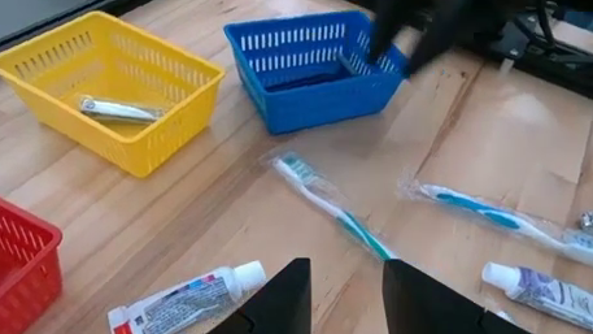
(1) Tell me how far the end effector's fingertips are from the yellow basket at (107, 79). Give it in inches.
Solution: 15.5 inches
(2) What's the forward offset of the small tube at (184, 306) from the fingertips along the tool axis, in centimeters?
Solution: 13.5 centimeters
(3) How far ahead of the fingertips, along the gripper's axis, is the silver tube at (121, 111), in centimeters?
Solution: 28.0 centimeters
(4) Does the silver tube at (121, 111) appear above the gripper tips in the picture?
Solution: Yes
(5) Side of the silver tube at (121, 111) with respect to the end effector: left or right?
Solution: Left
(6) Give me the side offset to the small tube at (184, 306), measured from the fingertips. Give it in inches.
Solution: Left 3.6 inches
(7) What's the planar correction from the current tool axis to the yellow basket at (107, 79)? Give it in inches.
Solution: Left 8.3 inches, then up 1.3 inches
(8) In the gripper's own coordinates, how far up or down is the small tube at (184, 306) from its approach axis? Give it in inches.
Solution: Down 3.8 inches
